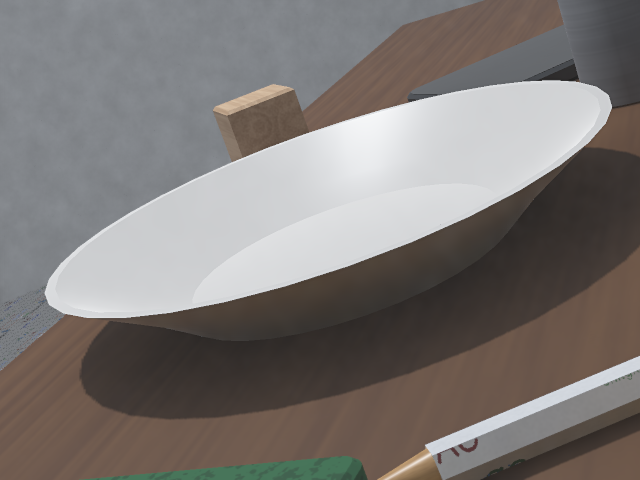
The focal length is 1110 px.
what depth is the block at (260, 120) at
Answer:
46.5 centimeters.
what depth is the plate at (334, 216) at
Answer:
35.5 centimeters.
what depth is the spot at (418, 30) at
Answer:
74.0 centimeters.
what depth is the spot at (550, 127) at
Answer:
31.9 centimeters.
what depth is the spot at (19, 174) at
Answer:
370.3 centimeters.
what depth is the spot at (410, 275) at
Answer:
26.1 centimeters.
